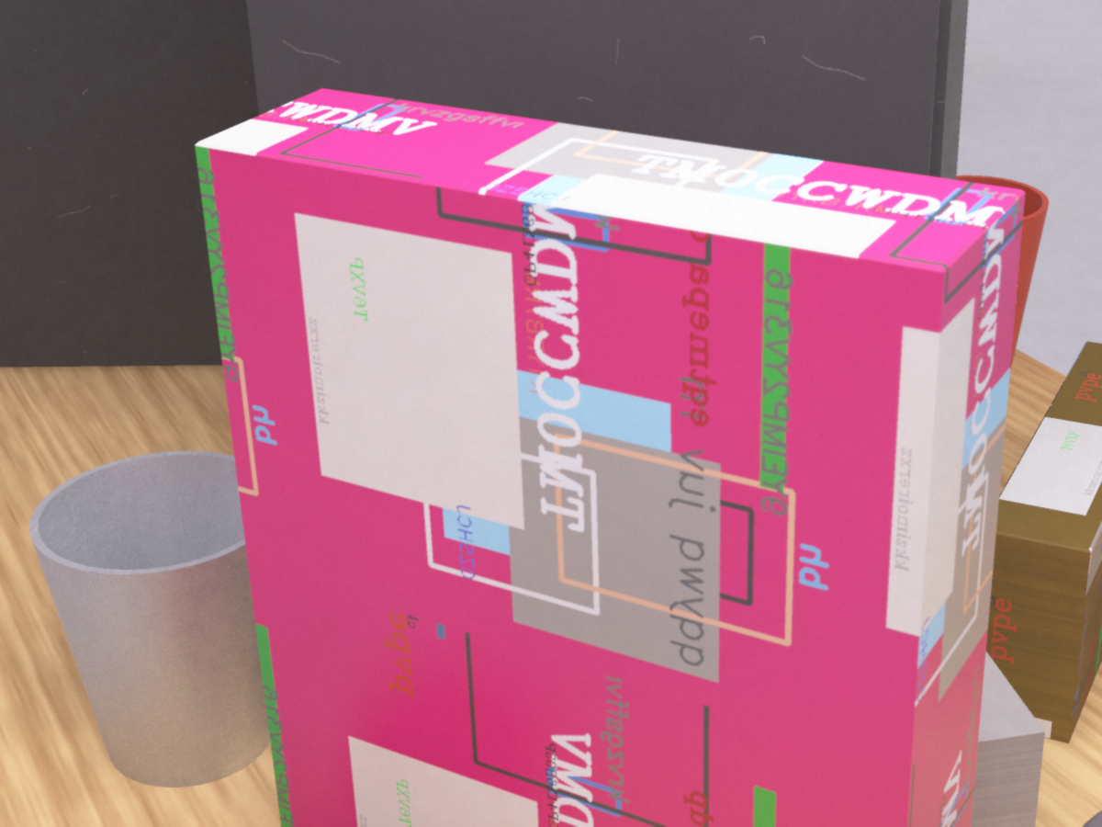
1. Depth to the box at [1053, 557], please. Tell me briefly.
0.641 m from the camera.
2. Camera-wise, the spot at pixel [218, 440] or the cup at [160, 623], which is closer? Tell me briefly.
The cup at [160, 623], I think.
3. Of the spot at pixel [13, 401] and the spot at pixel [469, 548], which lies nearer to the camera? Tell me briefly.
Closer: the spot at pixel [469, 548]
